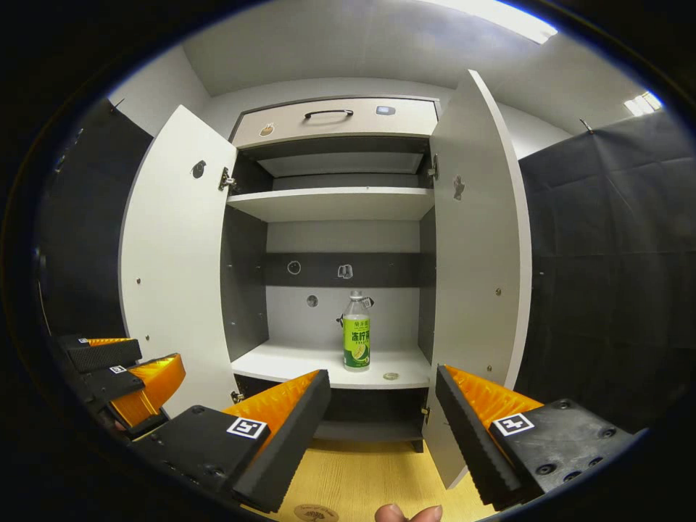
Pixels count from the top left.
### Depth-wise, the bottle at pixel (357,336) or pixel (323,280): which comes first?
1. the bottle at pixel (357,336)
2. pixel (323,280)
1. the bottle at pixel (357,336)

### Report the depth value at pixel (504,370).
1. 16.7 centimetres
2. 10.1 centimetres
1. 16.7 centimetres

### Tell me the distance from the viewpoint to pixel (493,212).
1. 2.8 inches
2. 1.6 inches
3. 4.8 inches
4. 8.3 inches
4. 8.3 inches

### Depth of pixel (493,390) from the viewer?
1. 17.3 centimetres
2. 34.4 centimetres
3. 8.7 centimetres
3. 8.7 centimetres

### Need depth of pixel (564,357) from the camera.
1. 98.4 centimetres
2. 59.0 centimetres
2. 59.0 centimetres

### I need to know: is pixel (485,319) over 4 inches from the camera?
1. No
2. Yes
2. Yes

